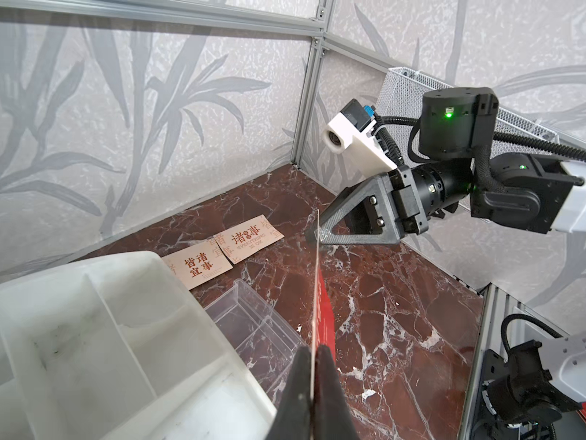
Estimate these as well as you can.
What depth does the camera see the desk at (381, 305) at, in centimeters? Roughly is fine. Its depth is about 55 cm.
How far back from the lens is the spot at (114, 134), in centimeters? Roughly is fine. It's about 48 cm away.
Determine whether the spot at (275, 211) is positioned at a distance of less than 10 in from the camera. No.
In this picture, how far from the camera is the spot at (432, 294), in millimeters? Depth: 596 mm.
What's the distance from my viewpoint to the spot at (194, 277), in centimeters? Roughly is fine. It's roughly 52 cm from the lens.
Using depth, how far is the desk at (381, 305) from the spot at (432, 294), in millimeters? I'd say 156 mm.
